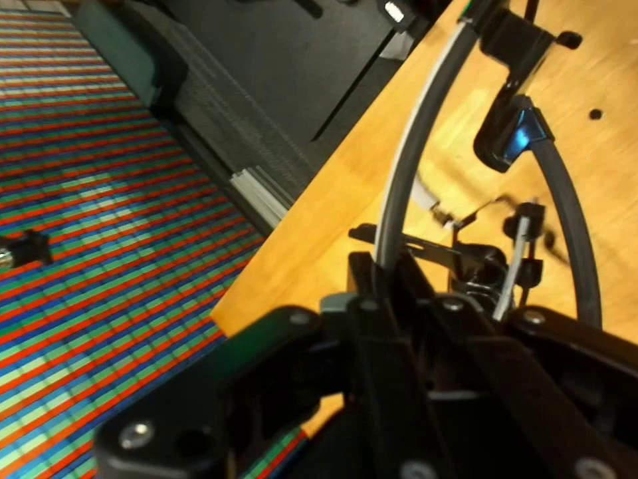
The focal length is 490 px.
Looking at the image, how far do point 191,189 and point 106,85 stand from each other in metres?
0.45

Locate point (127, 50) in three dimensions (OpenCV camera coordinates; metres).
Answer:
(-0.590, -0.581, 1.481)

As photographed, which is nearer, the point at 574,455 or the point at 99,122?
the point at 574,455

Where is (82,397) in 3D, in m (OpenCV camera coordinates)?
(-0.414, 0.277, 0.837)

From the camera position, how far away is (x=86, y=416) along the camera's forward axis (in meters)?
0.82

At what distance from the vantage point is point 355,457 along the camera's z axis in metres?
0.08

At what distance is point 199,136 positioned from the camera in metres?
1.54

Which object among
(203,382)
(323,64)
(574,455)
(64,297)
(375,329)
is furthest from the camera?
(64,297)

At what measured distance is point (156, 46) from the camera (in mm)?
1488

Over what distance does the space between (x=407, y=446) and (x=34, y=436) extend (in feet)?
2.88

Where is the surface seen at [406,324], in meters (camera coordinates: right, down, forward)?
(0.025, 0.025, 0.143)

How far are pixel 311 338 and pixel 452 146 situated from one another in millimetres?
389

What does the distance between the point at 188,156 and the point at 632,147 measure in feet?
4.01

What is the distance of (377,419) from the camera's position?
0.08 meters

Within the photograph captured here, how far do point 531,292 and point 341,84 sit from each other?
0.31m

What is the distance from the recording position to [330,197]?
55.2 cm

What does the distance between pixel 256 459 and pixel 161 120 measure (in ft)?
4.95

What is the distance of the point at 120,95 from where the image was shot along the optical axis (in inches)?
57.13

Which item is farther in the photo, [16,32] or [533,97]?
[16,32]

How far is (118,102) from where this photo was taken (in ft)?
4.68

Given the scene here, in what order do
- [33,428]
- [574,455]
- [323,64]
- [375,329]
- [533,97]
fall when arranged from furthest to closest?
[33,428]
[323,64]
[533,97]
[375,329]
[574,455]

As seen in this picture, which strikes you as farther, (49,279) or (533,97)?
(49,279)

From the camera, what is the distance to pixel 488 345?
103mm
